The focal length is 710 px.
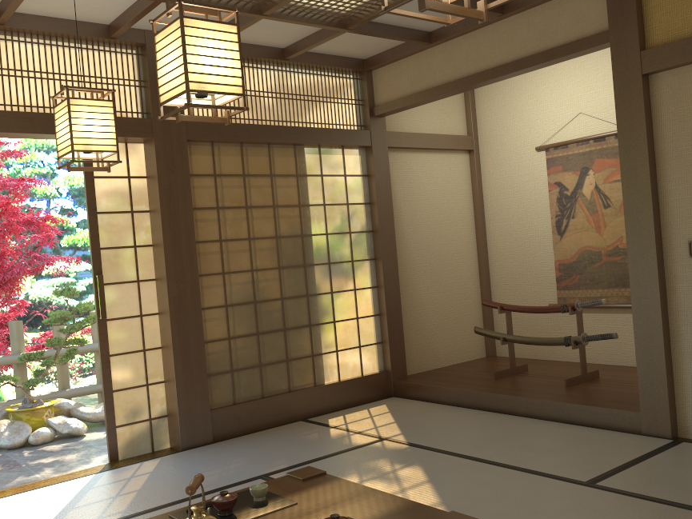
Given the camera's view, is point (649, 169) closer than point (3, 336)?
Yes

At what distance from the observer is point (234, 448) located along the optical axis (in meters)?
4.95

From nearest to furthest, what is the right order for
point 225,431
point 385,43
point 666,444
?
1. point 666,444
2. point 225,431
3. point 385,43

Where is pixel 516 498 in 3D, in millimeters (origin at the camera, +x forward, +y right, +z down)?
(3546, 848, 1192)

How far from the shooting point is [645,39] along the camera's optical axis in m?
4.37

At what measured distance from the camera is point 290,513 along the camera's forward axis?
2.64m

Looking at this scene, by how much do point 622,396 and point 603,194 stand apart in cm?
191

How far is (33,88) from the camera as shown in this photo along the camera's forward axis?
15.1 ft

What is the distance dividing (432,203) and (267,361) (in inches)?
91.6

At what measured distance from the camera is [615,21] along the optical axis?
4.43 metres

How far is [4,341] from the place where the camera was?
25.3ft

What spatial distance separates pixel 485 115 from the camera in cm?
708

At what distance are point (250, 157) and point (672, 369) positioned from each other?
3.36 metres

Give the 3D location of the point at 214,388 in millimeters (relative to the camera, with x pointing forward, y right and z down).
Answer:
(5296, -989, 964)

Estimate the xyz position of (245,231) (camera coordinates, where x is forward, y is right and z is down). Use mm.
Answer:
(5530, -788, -219)

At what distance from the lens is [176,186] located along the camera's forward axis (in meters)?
5.08

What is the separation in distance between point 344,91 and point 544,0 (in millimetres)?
1962

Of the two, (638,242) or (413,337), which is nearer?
(638,242)

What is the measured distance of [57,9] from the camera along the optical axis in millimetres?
4472

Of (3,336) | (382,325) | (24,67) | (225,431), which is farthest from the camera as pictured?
(3,336)

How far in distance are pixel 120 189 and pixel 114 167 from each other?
157 mm

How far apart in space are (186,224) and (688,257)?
332cm

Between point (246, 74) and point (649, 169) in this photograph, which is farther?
point (246, 74)
